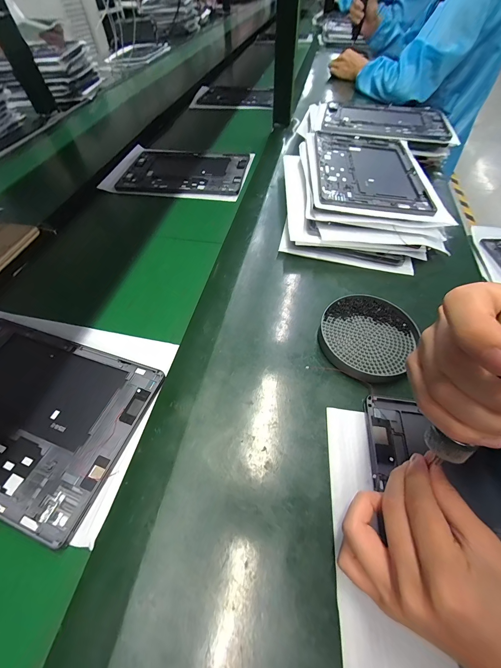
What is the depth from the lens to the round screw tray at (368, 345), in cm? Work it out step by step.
Edges: (317, 337), (419, 337)
Actual size across the line of sight: about 12.3 cm
Size in pixels = 419 - 317 = 102 px
Focal length: about 280 px
Distance = focal length * actual size / size in pixels = 280 * 12.3 / 102 = 33.8 cm
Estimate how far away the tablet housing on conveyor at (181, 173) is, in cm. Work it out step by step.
Edges: (123, 172), (244, 176)
Actual size across the line of sight: about 25.8 cm
Size in pixels = sqrt((244 - 123)^2 + (176 - 172)^2) = 121 px
Distance = focal length * actual size / size in pixels = 280 * 25.8 / 121 = 59.7 cm
